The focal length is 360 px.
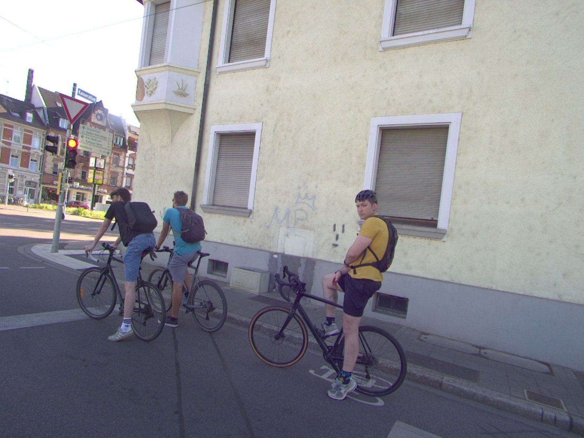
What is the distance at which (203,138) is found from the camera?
29.4ft

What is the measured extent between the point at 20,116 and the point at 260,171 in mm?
58996

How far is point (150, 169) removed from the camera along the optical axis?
32.3 ft

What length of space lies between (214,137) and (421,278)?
18.5 ft

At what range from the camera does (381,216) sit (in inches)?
142

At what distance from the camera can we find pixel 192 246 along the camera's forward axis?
500 centimetres

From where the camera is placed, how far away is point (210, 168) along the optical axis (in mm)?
8818

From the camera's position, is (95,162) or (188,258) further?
(95,162)

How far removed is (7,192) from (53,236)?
154 feet

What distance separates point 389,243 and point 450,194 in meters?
3.27

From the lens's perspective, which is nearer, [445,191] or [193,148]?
[445,191]

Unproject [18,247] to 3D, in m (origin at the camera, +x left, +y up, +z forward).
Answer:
(8.11, -0.80, 10.23)

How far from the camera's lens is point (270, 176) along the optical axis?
796cm

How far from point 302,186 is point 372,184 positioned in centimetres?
147

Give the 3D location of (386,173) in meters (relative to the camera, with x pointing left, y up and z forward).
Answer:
(-1.78, 0.83, 6.92)

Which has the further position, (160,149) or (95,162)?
(95,162)

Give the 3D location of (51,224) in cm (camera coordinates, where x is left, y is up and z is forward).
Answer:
(1351, -31, 1955)

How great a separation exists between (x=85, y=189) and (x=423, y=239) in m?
63.0

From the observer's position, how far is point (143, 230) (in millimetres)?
4170

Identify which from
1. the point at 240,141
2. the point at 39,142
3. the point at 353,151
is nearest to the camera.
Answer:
the point at 353,151

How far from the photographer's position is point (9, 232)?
13.3m

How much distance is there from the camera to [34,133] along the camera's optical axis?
5165 cm

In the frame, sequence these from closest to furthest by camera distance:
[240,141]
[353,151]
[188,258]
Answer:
1. [188,258]
2. [353,151]
3. [240,141]
